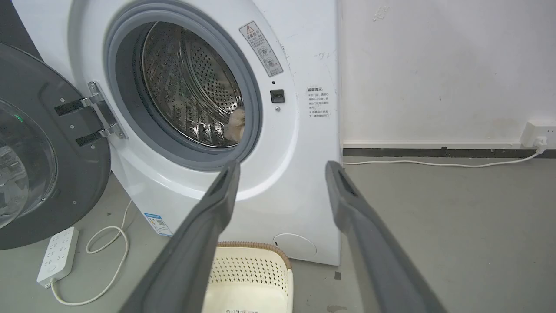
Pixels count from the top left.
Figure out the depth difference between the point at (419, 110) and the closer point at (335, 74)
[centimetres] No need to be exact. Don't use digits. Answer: forty-nine centimetres
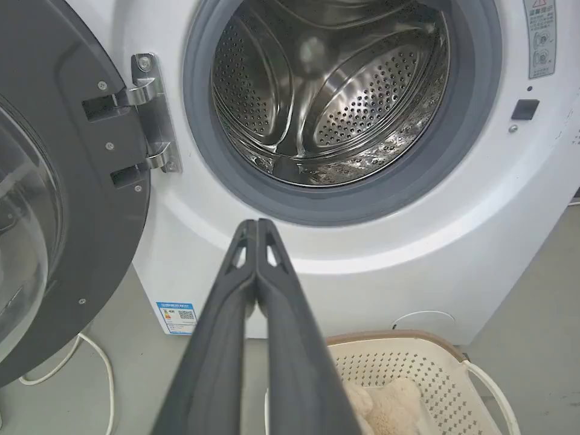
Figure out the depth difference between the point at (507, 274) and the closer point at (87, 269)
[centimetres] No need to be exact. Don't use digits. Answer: fifteen centimetres
